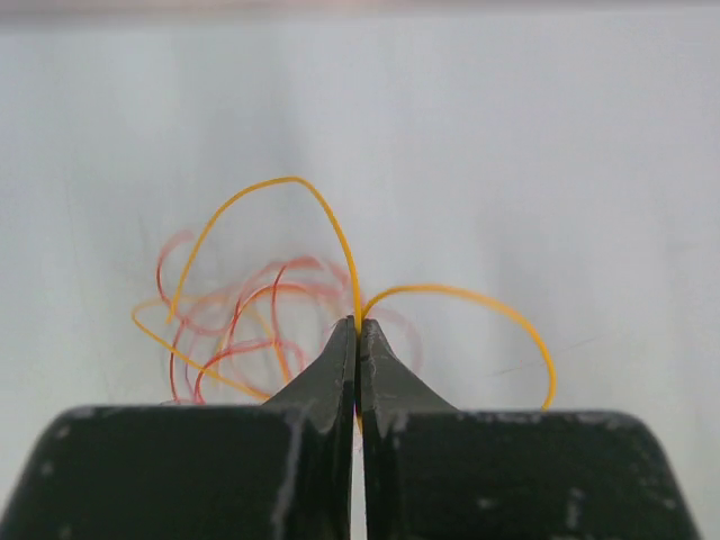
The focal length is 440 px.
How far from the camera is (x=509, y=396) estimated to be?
1.157 ft

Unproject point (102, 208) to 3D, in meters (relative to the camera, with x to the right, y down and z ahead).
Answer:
(-0.174, -0.043, 0.291)

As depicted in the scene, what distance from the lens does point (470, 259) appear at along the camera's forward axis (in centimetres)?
34.9

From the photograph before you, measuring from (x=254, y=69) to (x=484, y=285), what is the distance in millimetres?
238

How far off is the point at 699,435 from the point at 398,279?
12.40 inches

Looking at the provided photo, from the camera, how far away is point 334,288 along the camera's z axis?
12.77 inches

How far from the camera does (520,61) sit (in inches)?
14.35

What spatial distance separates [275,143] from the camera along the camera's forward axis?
31.8cm

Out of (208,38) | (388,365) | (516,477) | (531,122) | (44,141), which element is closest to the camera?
(516,477)

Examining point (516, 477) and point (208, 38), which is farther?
point (208, 38)

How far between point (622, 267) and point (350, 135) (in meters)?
0.260

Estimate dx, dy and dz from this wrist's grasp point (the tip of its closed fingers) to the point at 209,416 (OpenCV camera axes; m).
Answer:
(-0.010, -0.007, -0.115)

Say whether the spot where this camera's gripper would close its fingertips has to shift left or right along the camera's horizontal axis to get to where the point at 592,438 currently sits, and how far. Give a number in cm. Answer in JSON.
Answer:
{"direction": "right", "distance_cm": 1.9}

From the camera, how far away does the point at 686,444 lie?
38.9 centimetres

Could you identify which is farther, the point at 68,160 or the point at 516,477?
the point at 68,160

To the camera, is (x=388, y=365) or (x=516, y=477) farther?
(x=388, y=365)

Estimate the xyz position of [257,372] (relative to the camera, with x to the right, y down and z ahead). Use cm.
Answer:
(-7.6, 7.0, 31.1)

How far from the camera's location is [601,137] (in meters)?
0.379

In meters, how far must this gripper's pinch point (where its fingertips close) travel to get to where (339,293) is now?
0.177

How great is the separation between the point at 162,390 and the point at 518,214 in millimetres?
299

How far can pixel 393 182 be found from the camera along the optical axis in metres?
0.337

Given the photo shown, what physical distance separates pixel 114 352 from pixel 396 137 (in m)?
0.252

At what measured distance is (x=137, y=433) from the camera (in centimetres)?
3.3

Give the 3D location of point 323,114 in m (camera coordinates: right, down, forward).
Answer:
(-0.030, -0.119, 0.326)

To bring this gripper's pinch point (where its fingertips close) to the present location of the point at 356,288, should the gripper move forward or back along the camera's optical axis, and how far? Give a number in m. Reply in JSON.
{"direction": "forward", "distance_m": 0.177}

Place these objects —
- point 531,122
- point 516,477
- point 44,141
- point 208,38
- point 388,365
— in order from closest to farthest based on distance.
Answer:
point 516,477 → point 388,365 → point 44,141 → point 208,38 → point 531,122

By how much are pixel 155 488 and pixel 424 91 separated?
1.172 feet
